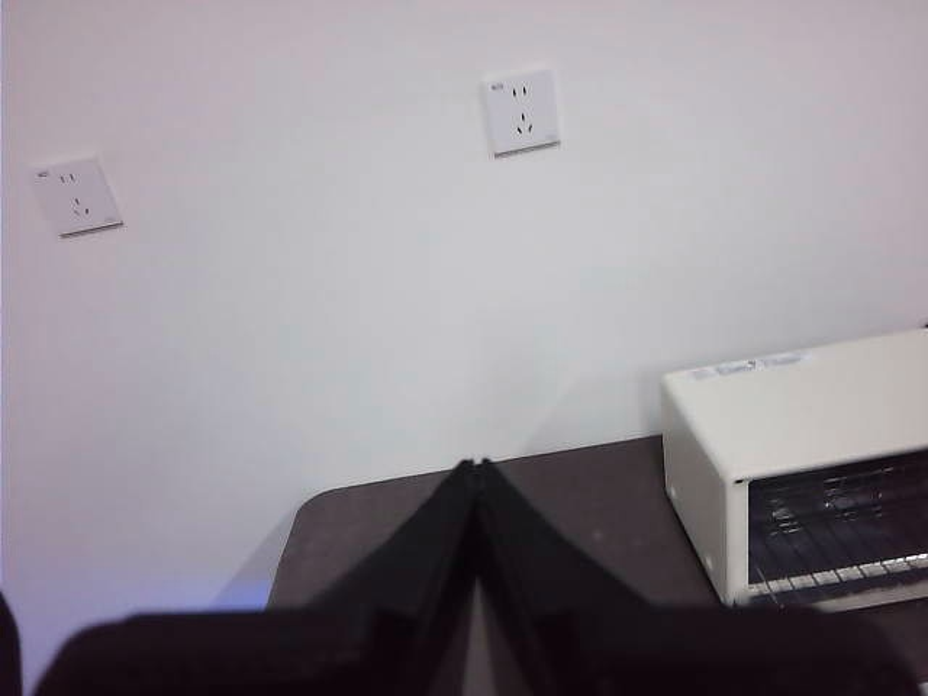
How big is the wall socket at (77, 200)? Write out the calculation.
Real span: about 8.5 cm
Edges: (69, 163), (85, 231)
Apparent span = sqrt((85 - 69)^2 + (231 - 163)^2) = 70 px
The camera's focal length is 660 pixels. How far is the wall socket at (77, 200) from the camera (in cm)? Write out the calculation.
Depth = focal length * real span / apparent span = 660 * 8.5 / 70 = 80.1 cm
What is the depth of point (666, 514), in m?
0.874
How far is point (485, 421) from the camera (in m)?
1.014
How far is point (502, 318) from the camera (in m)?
0.940
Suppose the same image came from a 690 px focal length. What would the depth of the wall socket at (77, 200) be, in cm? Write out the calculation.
Depth = focal length * real span / apparent span = 690 * 8.5 / 70 = 83.8 cm
